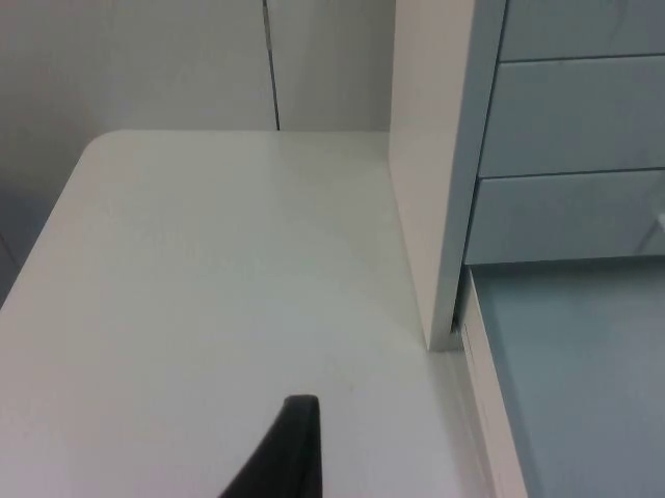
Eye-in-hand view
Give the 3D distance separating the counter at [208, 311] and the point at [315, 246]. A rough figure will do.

Around 121 millimetres.

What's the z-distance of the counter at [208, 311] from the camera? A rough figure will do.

Around 545 millimetres.

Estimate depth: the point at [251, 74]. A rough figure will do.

Around 684 millimetres.

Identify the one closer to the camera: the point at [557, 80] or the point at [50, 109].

The point at [557, 80].

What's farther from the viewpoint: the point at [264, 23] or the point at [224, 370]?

The point at [264, 23].

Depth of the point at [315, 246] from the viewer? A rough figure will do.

Around 602 millimetres.

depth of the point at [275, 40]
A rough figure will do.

Around 658 millimetres.

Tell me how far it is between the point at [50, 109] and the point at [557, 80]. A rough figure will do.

Around 585 millimetres.

